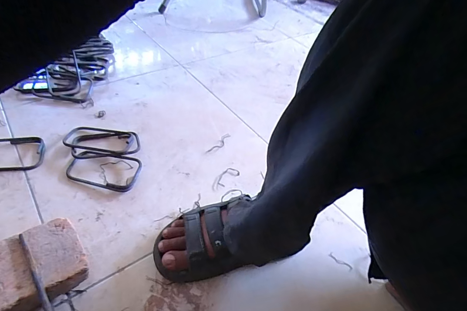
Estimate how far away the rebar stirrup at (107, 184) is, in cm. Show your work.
Opposite edges: (70, 162), (137, 177)
Physical size ≈ 13.7 cm
Size in pixels = √((137 - 70)² + (177 - 162)²) = 69 px
Focal length ≈ 280 px
Distance from the camera = focal length × physical size / size in pixels = 280 × 13.7 / 69 = 55.6 cm
